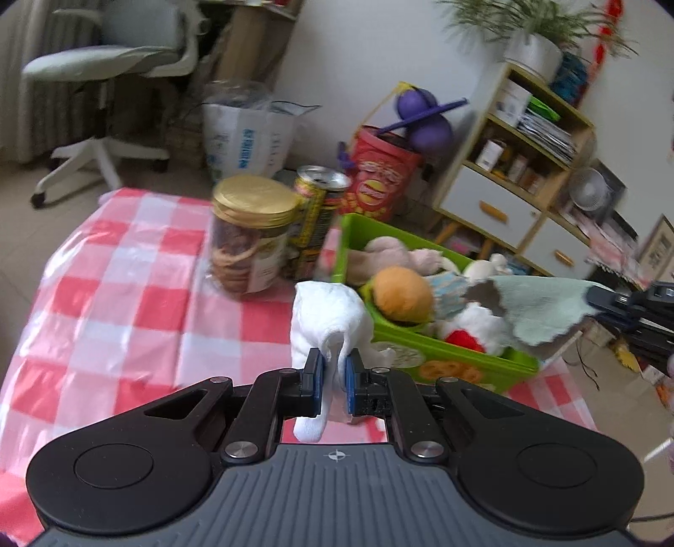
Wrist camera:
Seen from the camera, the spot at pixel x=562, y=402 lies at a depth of 37 centimetres.
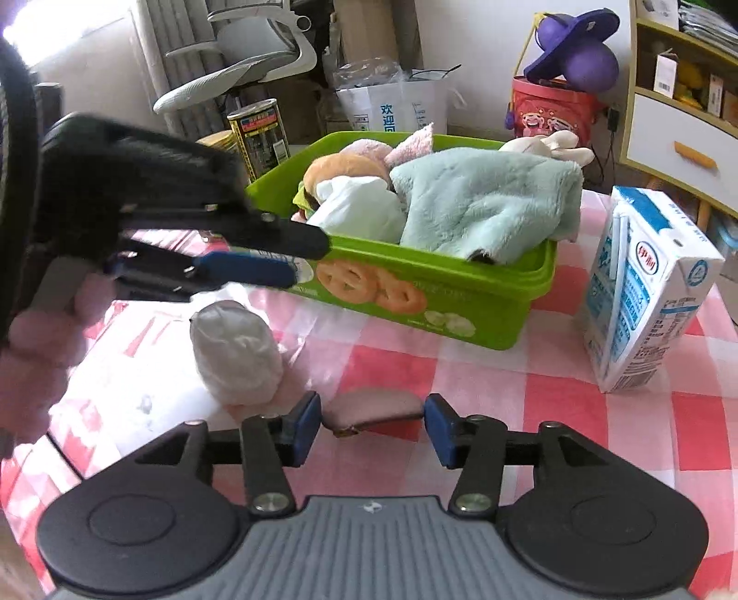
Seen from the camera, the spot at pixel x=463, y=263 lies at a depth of 16 centimetres.
